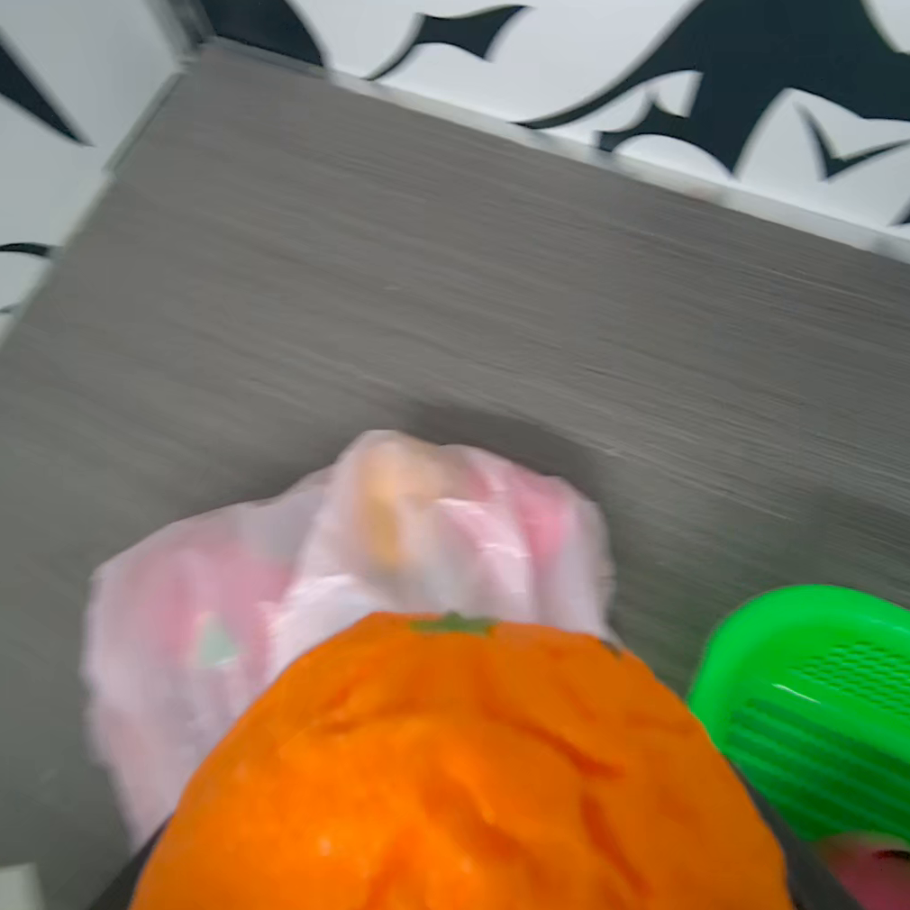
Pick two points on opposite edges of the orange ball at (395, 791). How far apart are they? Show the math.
True size ≈ 6.5 cm
Opposite edges: (185, 791), (744, 791)
Size in pixels = 744 - 185 = 559 px
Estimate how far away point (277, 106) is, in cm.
54.5
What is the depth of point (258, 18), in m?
0.537
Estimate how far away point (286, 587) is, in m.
0.312
